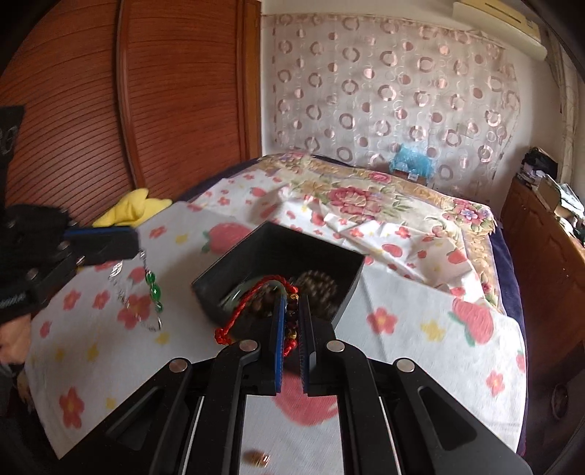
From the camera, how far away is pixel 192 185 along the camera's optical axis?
3.372 feet

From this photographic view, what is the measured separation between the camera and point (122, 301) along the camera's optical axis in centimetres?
23.6

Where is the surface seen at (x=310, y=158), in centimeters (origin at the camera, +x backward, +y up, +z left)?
(-135.3, 55.6, -12.1)

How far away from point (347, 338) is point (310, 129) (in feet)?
6.854

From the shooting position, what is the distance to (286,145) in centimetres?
213.5

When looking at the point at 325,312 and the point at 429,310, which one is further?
the point at 429,310

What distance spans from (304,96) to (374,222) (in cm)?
158.4

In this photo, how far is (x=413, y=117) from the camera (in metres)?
1.433

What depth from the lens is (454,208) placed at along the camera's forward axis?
0.970 metres

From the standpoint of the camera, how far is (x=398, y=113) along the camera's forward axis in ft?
4.832

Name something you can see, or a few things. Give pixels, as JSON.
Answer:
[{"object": "black box", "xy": [343, 292]}]

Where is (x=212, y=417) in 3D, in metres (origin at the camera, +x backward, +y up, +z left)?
(-0.045, -0.046, 0.021)

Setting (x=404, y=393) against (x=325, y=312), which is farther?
(x=325, y=312)

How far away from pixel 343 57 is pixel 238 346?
2.125 metres

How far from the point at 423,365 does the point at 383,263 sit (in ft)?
1.710

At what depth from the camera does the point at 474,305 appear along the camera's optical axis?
8.93 inches

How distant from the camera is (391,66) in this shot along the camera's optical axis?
4.066 ft

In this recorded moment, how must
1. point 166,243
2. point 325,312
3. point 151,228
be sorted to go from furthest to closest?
1. point 151,228
2. point 166,243
3. point 325,312
